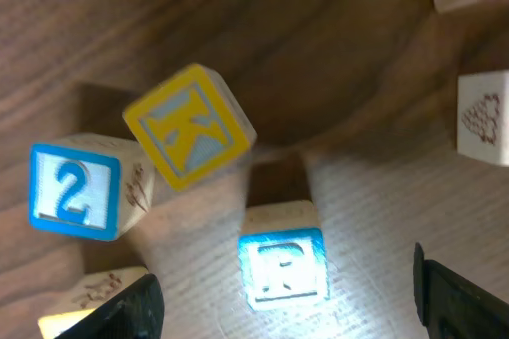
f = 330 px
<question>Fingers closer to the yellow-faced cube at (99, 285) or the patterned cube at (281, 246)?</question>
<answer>the patterned cube</answer>
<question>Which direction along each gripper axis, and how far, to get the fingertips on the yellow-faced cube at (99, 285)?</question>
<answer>left 3.0 inches, then down 1.0 inches, then forward 1.2 inches</answer>
